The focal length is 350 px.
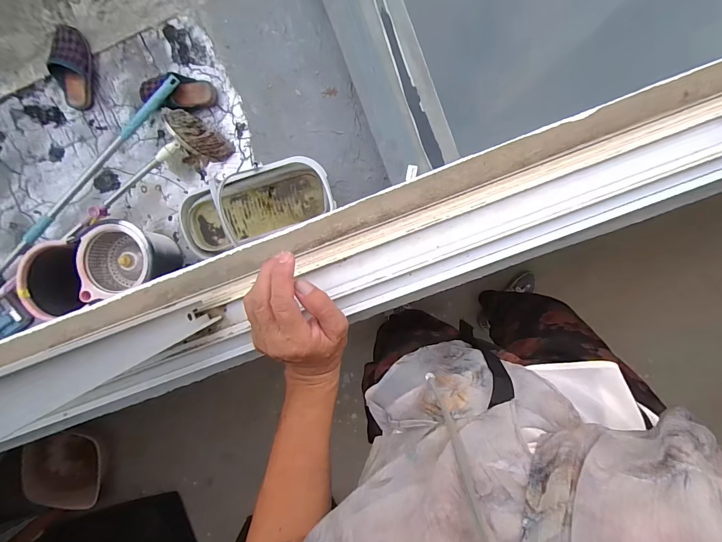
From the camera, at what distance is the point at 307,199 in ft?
4.075

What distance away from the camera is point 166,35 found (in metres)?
1.242

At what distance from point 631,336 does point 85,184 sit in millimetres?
2104

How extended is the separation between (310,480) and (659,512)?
0.878ft

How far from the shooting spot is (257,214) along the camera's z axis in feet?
4.134

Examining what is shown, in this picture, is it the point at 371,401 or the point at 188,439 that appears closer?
the point at 371,401

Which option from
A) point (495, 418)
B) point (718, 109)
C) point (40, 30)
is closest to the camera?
point (495, 418)

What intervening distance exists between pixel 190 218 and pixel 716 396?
198.5 centimetres

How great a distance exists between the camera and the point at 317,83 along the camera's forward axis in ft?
4.072

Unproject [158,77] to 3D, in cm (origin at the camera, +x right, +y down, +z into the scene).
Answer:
(-70.6, -67.6, 123.4)

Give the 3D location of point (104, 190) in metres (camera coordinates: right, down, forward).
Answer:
(-0.909, -0.285, 1.252)

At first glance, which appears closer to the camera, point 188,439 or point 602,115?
point 602,115

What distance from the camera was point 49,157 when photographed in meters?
1.263

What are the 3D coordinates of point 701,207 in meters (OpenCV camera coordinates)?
(1.140, -0.214, 1.185)

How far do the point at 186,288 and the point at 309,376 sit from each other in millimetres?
214

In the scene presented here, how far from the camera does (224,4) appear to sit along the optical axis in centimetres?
121.7

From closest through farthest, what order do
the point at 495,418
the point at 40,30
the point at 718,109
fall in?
1. the point at 495,418
2. the point at 718,109
3. the point at 40,30

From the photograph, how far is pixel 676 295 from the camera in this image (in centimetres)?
130.3

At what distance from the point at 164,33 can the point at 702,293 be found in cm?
211.7

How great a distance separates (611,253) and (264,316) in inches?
57.48

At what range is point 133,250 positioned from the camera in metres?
1.158

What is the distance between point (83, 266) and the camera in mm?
1060

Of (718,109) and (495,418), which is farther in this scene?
(718,109)
